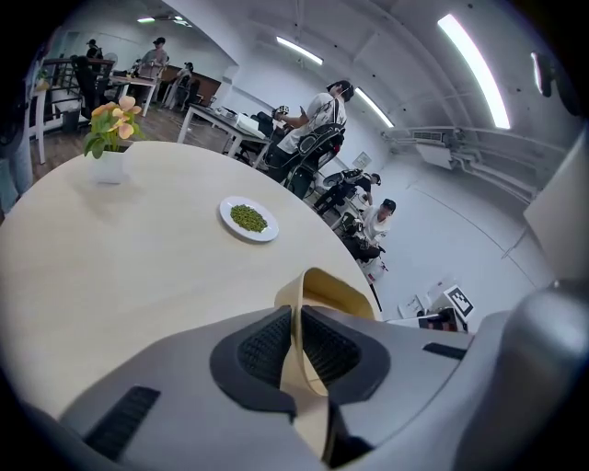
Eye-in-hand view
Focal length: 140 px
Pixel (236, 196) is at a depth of 36.9 centimetres.
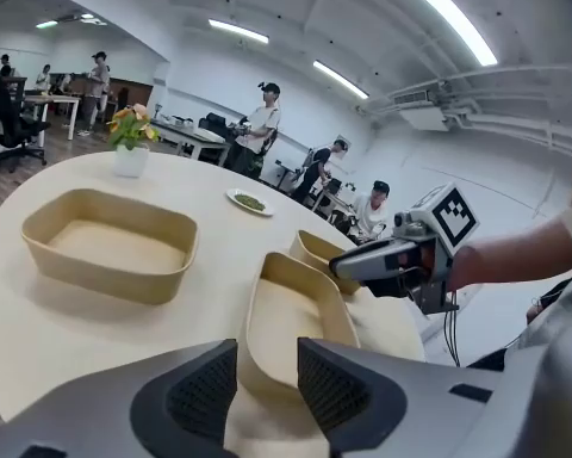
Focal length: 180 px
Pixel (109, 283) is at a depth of 10.2 centimetres.
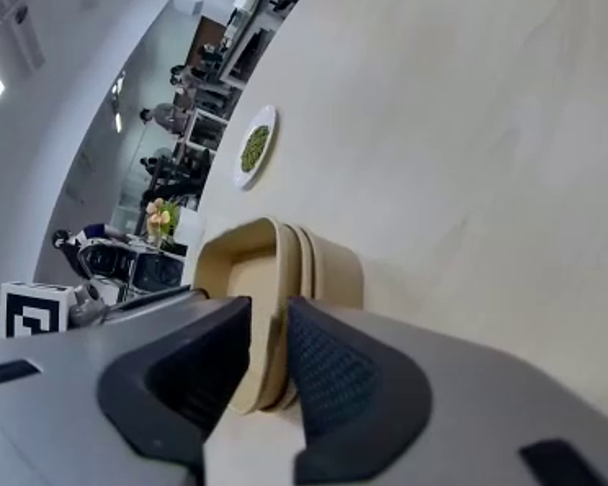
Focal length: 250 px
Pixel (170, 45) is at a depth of 358.3 centimetres.
